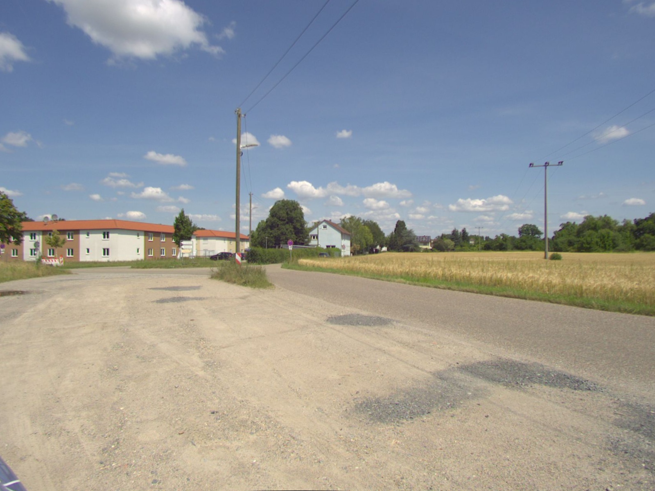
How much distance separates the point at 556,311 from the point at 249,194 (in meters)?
47.5

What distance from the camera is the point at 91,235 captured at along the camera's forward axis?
67225 millimetres

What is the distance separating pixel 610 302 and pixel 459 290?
4439mm

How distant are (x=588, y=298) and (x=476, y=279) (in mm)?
4855

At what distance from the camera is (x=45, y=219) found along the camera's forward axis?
70.9 m

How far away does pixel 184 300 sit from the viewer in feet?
40.5

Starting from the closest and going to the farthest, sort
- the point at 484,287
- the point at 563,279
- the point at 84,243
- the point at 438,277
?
the point at 563,279 → the point at 484,287 → the point at 438,277 → the point at 84,243

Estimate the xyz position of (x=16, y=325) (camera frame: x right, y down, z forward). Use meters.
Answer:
(-6.69, 1.67, 8.37)

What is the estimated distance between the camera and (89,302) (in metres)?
12.1

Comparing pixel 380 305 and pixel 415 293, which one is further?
pixel 415 293

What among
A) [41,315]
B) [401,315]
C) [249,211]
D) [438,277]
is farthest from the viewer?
[249,211]

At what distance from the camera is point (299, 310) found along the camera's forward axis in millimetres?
9954

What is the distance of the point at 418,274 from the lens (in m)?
18.7

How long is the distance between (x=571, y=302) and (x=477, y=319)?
354 centimetres

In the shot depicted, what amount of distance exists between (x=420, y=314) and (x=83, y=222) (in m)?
77.8

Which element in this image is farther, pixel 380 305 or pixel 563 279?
pixel 563 279

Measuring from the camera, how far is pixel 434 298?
11.6 m

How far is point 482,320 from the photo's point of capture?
8.11 m

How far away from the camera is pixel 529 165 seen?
55.8 m

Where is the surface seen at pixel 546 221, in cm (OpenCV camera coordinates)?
(2839, -296, 5500)

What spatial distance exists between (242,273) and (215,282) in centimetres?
162

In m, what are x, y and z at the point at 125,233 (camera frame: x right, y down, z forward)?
(-34.83, -1.99, 68.13)
